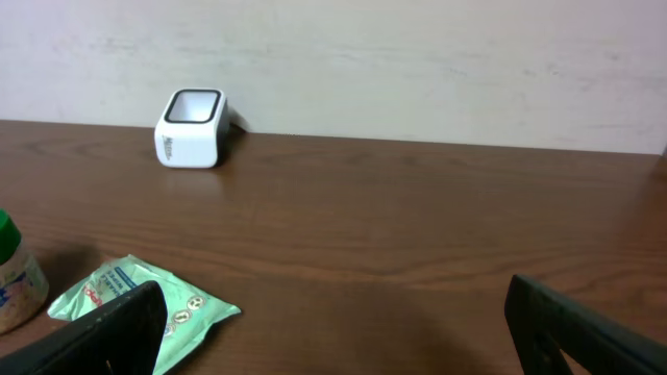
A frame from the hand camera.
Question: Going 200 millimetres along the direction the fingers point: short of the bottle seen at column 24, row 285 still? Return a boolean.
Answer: False

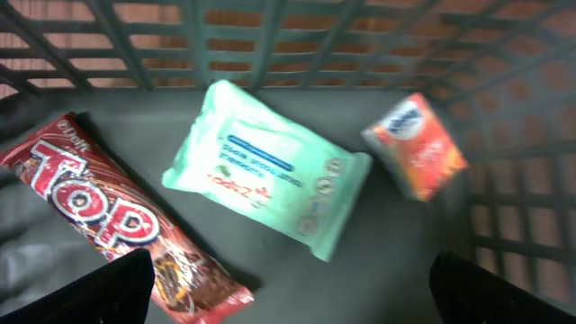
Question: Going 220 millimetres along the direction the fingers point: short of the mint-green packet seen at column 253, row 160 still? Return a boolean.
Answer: False

